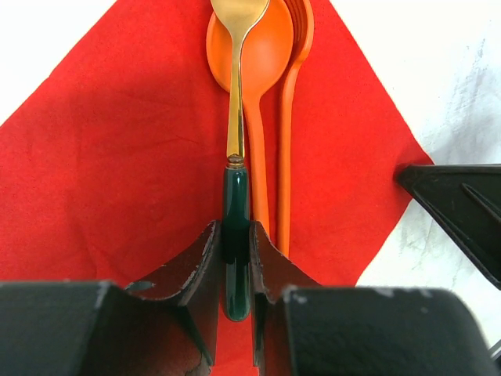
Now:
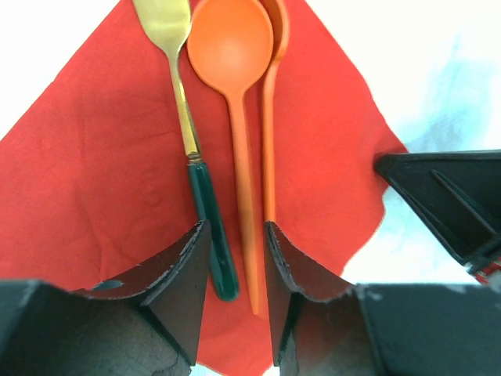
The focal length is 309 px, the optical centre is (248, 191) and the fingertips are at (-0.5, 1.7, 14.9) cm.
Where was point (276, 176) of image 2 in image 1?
[292, 190]
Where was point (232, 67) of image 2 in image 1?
[250, 68]
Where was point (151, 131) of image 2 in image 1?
[157, 137]
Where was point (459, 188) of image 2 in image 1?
[493, 204]
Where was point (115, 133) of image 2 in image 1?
[116, 139]
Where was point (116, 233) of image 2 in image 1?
[113, 251]
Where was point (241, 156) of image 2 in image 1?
[256, 167]
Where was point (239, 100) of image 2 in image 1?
[256, 105]
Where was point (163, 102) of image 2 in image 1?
[173, 105]
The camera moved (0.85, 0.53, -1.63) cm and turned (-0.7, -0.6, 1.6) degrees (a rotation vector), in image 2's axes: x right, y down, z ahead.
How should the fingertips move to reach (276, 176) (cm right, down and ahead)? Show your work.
In image 1: (292, 190)
Lens distortion: small
With the camera's turn undone = (292, 190) rotated by (0.7, 0.6, -1.6) degrees = (295, 185)
Parallax in x = 295 − 276 = 19 px
Pixels from centre = 295 − 248 = 47 px
Depth = (focal length × move right − pixels from centre × move ahead) ÷ parallax = (309 × 0.85 − 47 × (-1.63)) ÷ 19 = (262.65 − (-76.61)) ÷ 19 = 339.26 ÷ 19 = 17.9 cm
Right of the camera = (x − centre x) × depth ÷ focal length = (276 − 248) × 17.9 ÷ 309 = 1.6 cm
Down from the camera = (y − centre y) × depth ÷ focal length = (176 − 191) × 17.9 ÷ 309 = -0.9 cm
Offset = (right, down, depth) − fingertips = (1.6, -0.9, 17.9) − (-0.5, 1.7, 14.9) = (2.1, -2.6, 3.0) cm
Would closing now pinch that exact spot? no
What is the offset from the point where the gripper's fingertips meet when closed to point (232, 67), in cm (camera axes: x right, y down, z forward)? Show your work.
In image 1: (250, 68)
Lens distortion: small
With the camera's turn undone = (250, 68) rotated by (0.7, 0.6, -1.6) degrees = (250, 64)
Parallax in x = 250 − 232 = 18 px
Pixels from centre = 250 − 248 = 2 px
Depth = (focal length × move right − pixels from centre × move ahead) ÷ parallax = (309 × 0.85 − 2 × (-1.63)) ÷ 18 = (262.65 − (-3.26)) ÷ 18 = 265.91 ÷ 18 = 14.8 cm
Right of the camera = (x − centre x) × depth ÷ focal length = (232 − 248) × 14.8 ÷ 309 = -0.8 cm
Down from the camera = (y − centre y) × depth ÷ focal length = (67 − 191) × 14.8 ÷ 309 = -5.9 cm
Offset = (right, down, depth) − fingertips = (-0.8, -5.9, 14.8) − (-0.5, 1.7, 14.9) = (-0.3, -7.6, -0.1) cm
Would closing now pinch that exact spot? no
